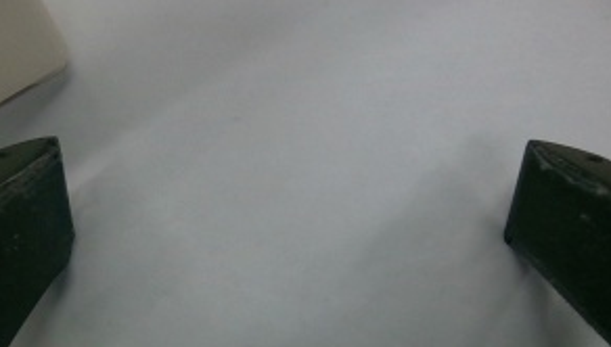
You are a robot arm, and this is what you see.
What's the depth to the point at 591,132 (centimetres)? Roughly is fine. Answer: 12 centimetres
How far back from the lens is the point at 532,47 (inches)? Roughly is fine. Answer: 5 inches
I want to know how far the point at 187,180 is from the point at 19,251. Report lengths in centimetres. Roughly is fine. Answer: 4 centimetres
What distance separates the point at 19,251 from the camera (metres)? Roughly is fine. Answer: 0.07 metres
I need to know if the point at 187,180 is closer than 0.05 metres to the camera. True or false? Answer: False
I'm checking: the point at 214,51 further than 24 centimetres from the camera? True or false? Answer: False
